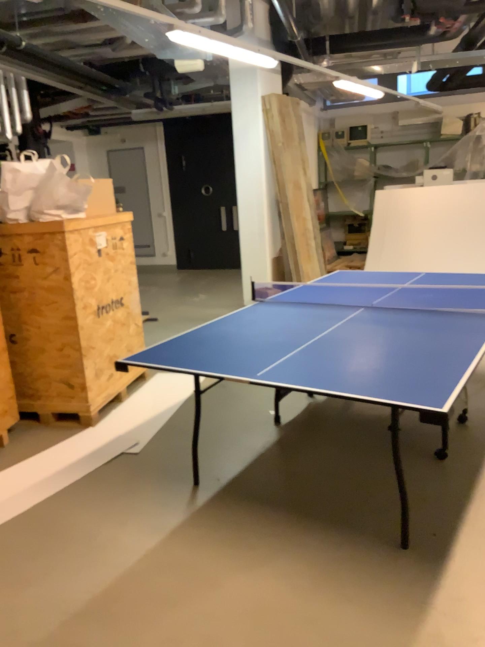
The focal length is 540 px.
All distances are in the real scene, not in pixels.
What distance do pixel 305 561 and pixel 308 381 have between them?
76cm

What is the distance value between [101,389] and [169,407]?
50 centimetres

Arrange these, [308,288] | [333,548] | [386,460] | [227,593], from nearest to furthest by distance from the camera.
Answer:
[227,593]
[333,548]
[386,460]
[308,288]

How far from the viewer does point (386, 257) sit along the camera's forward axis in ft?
16.4

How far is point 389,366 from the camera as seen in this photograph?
2.22 m

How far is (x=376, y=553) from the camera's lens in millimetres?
2238

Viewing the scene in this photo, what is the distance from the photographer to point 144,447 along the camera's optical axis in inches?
131

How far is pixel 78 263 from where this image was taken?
3545 mm

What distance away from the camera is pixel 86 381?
12.0 feet

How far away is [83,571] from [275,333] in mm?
1390

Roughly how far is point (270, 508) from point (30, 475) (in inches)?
54.7

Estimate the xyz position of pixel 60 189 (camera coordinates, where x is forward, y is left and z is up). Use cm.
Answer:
(339, 113, 79)

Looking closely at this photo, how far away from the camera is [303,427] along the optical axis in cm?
345

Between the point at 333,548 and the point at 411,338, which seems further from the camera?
the point at 411,338

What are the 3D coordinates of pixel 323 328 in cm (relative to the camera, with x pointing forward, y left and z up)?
(283, -43, -6)

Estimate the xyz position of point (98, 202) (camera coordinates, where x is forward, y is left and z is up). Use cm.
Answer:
(394, 104, 83)

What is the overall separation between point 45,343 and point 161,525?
5.41ft

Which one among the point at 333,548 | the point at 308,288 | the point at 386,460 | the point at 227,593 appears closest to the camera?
the point at 227,593

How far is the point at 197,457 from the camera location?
3113 millimetres

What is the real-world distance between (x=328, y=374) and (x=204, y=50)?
11.0 feet

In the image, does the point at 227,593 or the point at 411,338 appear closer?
the point at 227,593

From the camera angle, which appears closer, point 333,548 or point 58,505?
point 333,548

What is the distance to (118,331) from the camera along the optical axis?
161 inches
